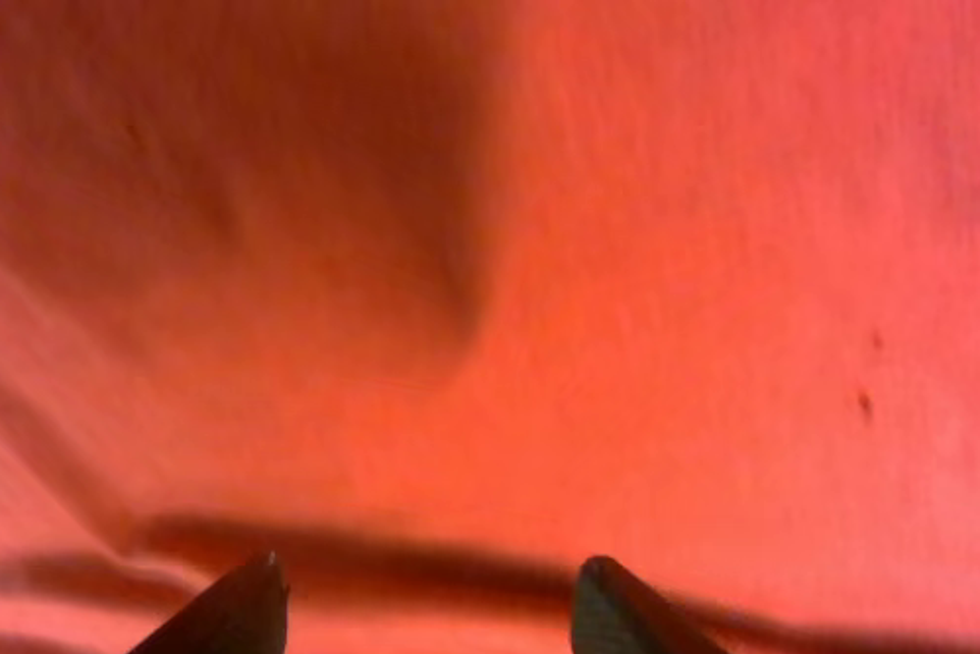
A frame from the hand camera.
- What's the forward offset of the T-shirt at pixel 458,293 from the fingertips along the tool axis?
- Roughly 5.6 centimeters.
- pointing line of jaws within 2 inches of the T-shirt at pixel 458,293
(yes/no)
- Yes.
